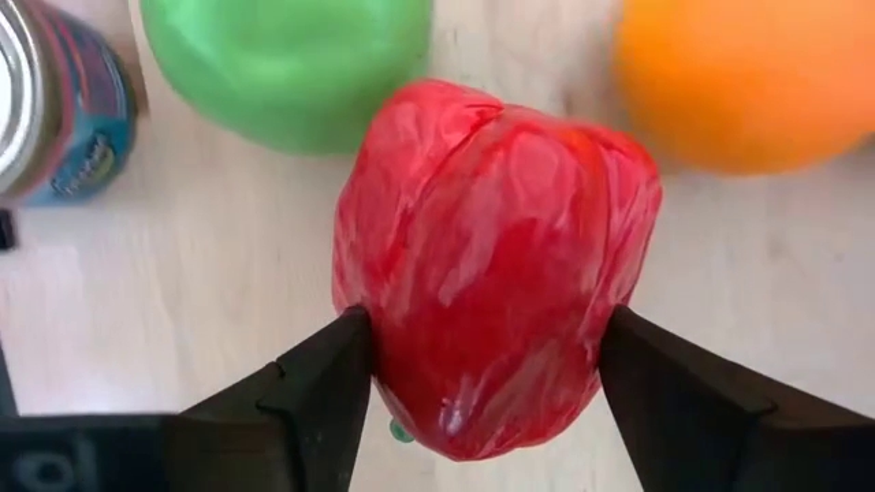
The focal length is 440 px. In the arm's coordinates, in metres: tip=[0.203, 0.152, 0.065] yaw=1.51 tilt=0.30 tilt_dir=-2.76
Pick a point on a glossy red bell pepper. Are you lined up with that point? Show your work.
Glossy red bell pepper: at (494, 260)
Spot straight below the gripper: (483, 324)
Gap right in the image: about 0.003 m
Gap up in the image: about 0.018 m
Image right, in the arm's axes = (cos(yaw), sin(yaw)) = (cos(1.51), sin(1.51)) = (0.061, 0.998)
Image up, in the arm's axes = (-sin(yaw), cos(yaw)) = (-0.998, 0.061)
Move = gap right * image right + gap up * image up = 0.003 * (0.061, 0.998) + 0.018 * (-0.998, 0.061) = (-0.018, 0.004) m
Goal = tip + move = (0.203, 0.152) + (-0.018, 0.004) = (0.185, 0.156) m
Distance to move = sqrt((-0.018)^2 + 0.004^2) = 0.018 m
Lined up (within 0.02 m)? 0.018 < 0.02, so yes
